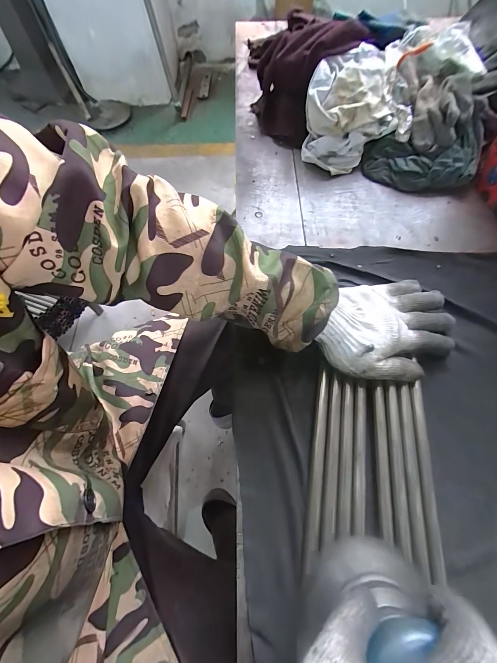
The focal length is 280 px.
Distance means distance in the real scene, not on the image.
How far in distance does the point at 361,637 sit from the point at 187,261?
28.0cm

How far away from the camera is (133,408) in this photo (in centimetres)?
39.0

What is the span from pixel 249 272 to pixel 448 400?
10.97 inches

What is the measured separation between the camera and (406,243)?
0.422m

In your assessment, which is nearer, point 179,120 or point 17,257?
point 17,257

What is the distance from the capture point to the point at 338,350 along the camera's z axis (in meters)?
0.300

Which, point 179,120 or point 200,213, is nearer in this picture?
point 200,213

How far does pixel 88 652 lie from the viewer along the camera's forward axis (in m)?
0.288

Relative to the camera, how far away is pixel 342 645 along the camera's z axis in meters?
0.163

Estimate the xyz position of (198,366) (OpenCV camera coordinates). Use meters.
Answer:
(-0.082, 0.059, 0.464)

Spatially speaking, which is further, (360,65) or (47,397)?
(360,65)

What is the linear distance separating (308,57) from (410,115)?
0.660 feet

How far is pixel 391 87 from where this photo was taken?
48.7 centimetres

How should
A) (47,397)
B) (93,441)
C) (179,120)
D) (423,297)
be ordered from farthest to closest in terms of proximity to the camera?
(179,120), (423,297), (93,441), (47,397)

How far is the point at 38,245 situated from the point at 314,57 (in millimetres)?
567

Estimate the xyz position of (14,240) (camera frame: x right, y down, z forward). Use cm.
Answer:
(-14.7, -5.7, 17.6)

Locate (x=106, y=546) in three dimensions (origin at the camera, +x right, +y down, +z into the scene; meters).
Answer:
(-0.136, 0.205, 0.268)

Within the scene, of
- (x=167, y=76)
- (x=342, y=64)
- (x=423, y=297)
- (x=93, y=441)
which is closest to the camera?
(x=93, y=441)

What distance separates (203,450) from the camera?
3.055 ft

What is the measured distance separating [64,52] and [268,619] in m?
2.173

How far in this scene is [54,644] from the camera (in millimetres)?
226

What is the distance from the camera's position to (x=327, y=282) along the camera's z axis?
0.263 meters

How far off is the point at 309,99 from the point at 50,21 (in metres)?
1.643
